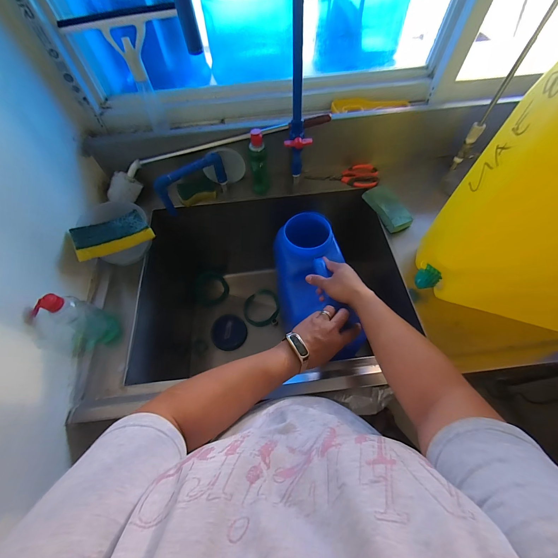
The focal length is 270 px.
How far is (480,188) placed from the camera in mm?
388

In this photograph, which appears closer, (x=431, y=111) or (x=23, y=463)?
(x=23, y=463)

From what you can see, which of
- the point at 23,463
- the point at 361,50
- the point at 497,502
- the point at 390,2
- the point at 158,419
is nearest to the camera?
the point at 497,502

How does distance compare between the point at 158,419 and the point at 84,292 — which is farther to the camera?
the point at 84,292

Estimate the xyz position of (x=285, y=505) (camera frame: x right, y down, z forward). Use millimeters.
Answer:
(5, 172, 203)

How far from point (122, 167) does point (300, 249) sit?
511 millimetres

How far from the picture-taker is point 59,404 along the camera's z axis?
462mm

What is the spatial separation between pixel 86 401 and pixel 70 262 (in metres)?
0.280

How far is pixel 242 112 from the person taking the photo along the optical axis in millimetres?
712

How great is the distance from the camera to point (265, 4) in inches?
25.69

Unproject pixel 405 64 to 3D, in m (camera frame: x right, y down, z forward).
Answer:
(0.699, -1.181, 1.473)

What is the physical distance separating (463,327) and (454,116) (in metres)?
0.561

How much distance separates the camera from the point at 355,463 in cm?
20.8

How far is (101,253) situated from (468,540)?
0.647 meters

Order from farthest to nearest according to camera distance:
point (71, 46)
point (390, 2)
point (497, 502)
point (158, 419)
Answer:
1. point (390, 2)
2. point (71, 46)
3. point (158, 419)
4. point (497, 502)

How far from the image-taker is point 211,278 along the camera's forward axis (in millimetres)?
1020

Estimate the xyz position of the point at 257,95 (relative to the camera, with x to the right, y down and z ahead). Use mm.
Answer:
(-55, -477, 695)

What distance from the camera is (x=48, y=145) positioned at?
0.544 metres

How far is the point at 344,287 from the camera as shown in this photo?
0.489 metres

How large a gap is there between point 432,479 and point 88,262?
2.319 feet

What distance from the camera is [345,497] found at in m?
0.189

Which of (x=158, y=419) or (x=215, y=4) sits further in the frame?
(x=215, y=4)

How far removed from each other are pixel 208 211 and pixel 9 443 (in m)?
0.682
